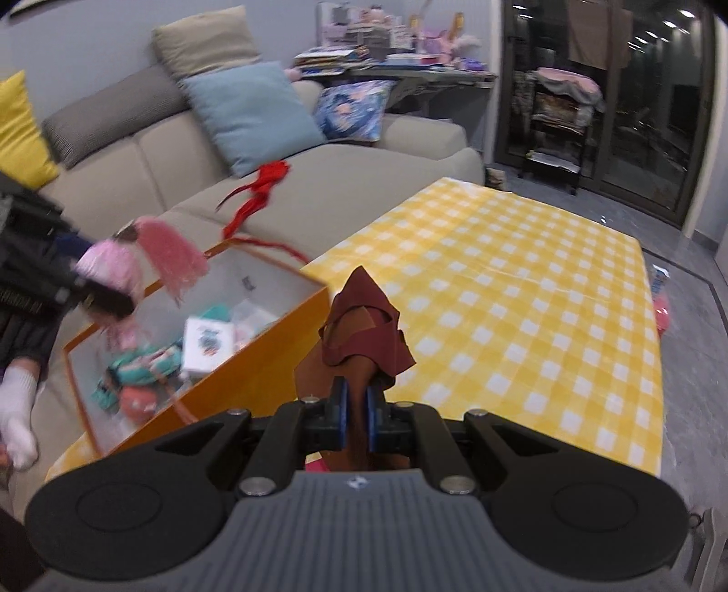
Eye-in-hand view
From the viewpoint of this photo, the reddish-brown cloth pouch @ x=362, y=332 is 151 mm away.
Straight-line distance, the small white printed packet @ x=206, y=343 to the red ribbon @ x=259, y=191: 515 mm.
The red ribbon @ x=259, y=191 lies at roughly 808 mm from the camera.
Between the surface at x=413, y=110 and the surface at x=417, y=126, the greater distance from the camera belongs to the surface at x=413, y=110.
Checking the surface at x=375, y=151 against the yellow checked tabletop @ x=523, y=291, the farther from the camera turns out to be the surface at x=375, y=151.
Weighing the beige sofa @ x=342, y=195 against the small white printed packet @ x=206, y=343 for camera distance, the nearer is the small white printed packet.
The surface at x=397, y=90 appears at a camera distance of 1441 mm.
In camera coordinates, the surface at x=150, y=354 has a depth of 381 mm.
